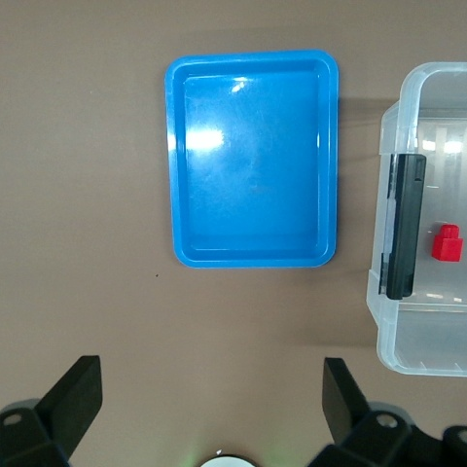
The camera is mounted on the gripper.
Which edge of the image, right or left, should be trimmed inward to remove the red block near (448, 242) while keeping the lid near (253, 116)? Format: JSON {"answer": "right"}
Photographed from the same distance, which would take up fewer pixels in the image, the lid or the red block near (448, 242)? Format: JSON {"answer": "the red block"}
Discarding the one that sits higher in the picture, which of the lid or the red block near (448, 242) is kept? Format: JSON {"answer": "the red block"}
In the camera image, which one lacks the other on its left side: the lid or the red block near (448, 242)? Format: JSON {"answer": "the lid"}
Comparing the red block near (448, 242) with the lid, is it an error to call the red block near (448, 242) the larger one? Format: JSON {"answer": "yes"}
